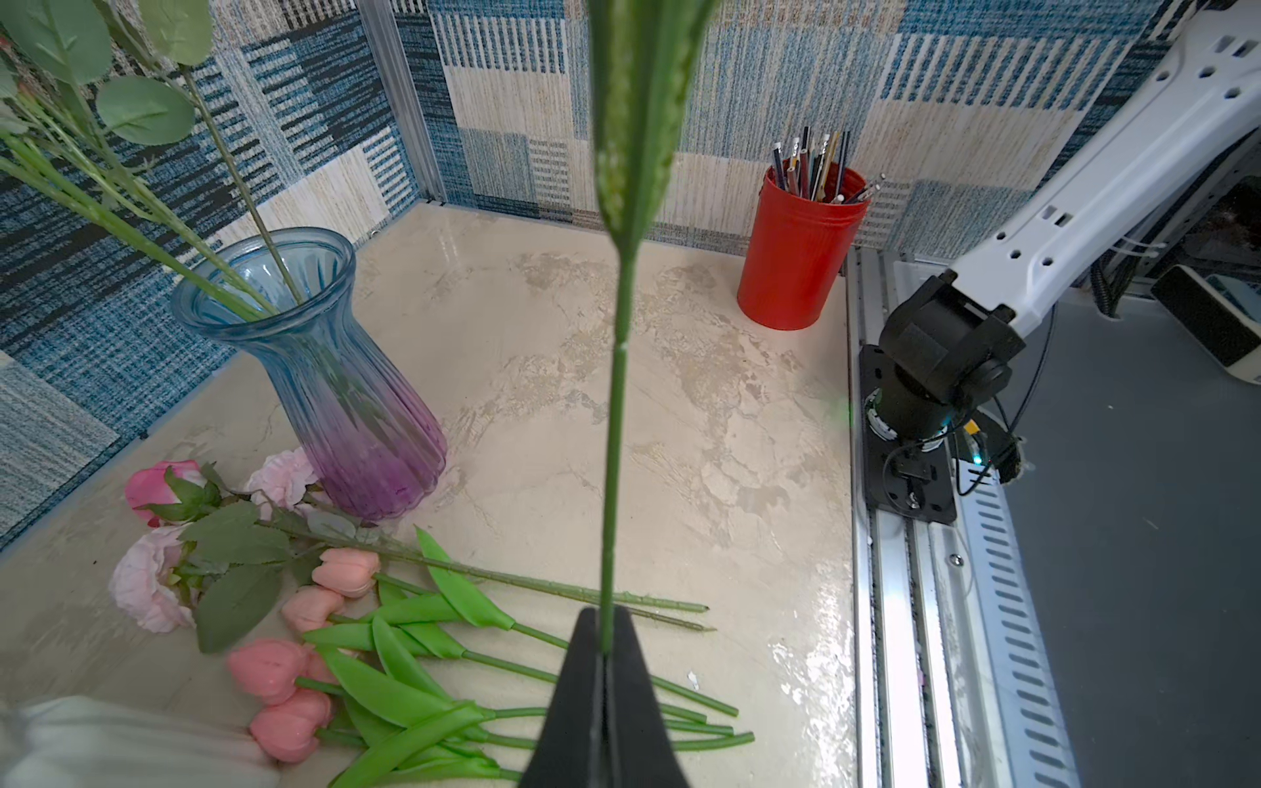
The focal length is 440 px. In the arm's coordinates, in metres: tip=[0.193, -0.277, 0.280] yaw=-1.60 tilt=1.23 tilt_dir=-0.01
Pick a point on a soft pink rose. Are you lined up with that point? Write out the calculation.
Soft pink rose: pixel (142, 595)
Where the gripper would land, going straight down: (631, 764)
Error right in the picture ≈ -0.343 m
Error up in the picture ≈ 0.084 m
Picture right, in the arm's axes = (cos(yaw), sin(yaw)) = (cos(-1.60), sin(-1.60)) = (-0.029, -1.000)
Picture up, in the arm's axes = (-sin(yaw), cos(yaw)) = (1.000, -0.029)
Move = error right × picture right + error up × picture up = -0.343 × (-0.029, -1.000) + 0.084 × (1.000, -0.029) = (0.094, 0.341) m
New position = tip + move = (0.193, -0.277) + (0.094, 0.341) = (0.287, 0.064) m
Length of the move = √(0.094² + 0.341²) = 0.354 m
Lined up (within 0.02 m)? 0.354 ≥ 0.02, so no
